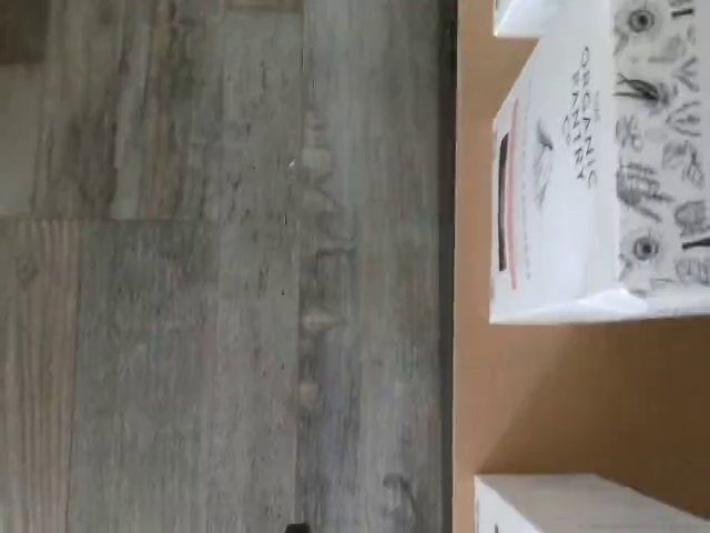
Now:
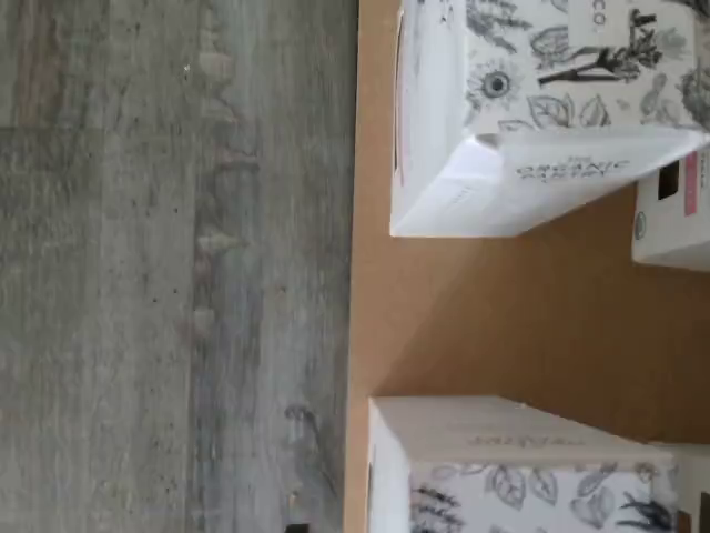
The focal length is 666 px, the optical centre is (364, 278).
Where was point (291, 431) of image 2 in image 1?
[389, 499]
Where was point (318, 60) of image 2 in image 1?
[409, 153]
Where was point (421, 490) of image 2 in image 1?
out of view
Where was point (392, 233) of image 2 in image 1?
[491, 320]
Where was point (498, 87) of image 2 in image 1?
[647, 250]
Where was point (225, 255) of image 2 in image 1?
[327, 333]
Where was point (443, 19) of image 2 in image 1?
[580, 176]
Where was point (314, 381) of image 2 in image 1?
[410, 450]
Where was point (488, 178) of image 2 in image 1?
[624, 310]
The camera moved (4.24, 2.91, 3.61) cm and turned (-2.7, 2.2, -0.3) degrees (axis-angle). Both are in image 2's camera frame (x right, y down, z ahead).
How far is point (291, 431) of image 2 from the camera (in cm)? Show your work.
Same point in image 1: (389, 499)
Lens distortion: small
Corrected for the turn = (389, 499) rotated by (2.7, -2.2, 0.3) degrees = (362, 465)
Shift in x = 362 - 291 = 71 px
Pixels from centre = 362 - 364 = -2 px
Depth = (focal length * move right - pixels from centre * move ahead) / shift = (666 * 4.24 - (-2) * 3.61) / 71 = (2823.84 - (-7.22)) / 71 = 2831.06 / 71 = 39.9 cm
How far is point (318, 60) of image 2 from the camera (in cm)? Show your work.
Same point in image 1: (409, 153)
Lens distortion: small
Corrected for the turn = (409, 153) rotated by (2.7, -2.2, 0.3) degrees = (384, 121)
Shift in x = 384 - 318 = 66 px
Pixels from centre = 384 - 364 = 20 px
Depth = (focal length * move right - pixels from centre * move ahead) / shift = (666 * 4.24 - 20 * 3.61) / 66 = (2823.84 - 72.2) / 66 = 2751.64 / 66 = 41.7 cm
